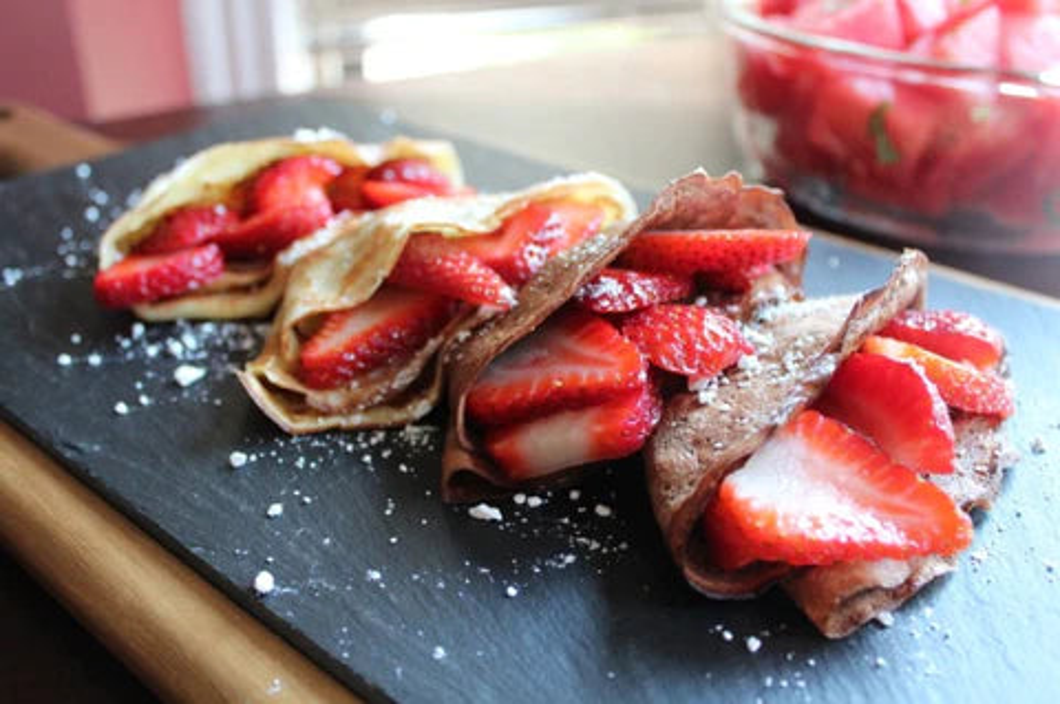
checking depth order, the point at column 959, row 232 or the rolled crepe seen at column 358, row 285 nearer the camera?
The closer one is the rolled crepe seen at column 358, row 285.

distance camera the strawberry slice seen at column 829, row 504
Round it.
The camera is 30 centimeters from the strawberry slice seen at column 829, row 504.

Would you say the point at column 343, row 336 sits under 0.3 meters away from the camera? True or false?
False

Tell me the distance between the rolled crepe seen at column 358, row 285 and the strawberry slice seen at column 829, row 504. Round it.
approx 12 centimeters

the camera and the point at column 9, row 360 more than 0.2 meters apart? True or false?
True

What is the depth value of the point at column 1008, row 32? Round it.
About 43 centimeters from the camera.

